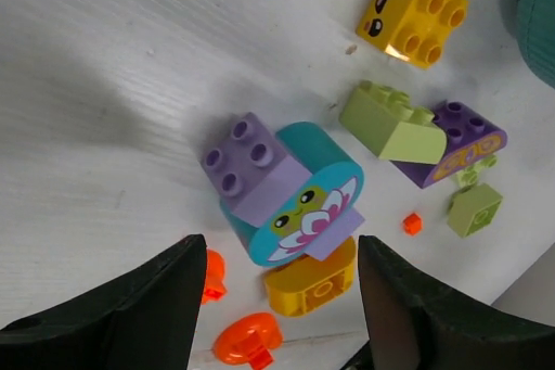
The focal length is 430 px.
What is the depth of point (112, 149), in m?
0.153
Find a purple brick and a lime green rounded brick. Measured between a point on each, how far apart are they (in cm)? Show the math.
Purple brick: at (255, 175), depth ≈ 16.0 cm
Lime green rounded brick: at (397, 131), depth ≈ 18.1 cm
Gap across the image ≈ 6.2 cm
Depth gap = 18.1 − 16.0 = 2.1 cm
Straight-line distance = √(gap across the image² + depth gap²) = √(6.2² + 2.1²) = 6.5 cm
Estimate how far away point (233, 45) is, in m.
0.150
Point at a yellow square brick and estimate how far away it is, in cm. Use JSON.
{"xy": [412, 15], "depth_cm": 15.9}
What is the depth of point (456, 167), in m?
0.230
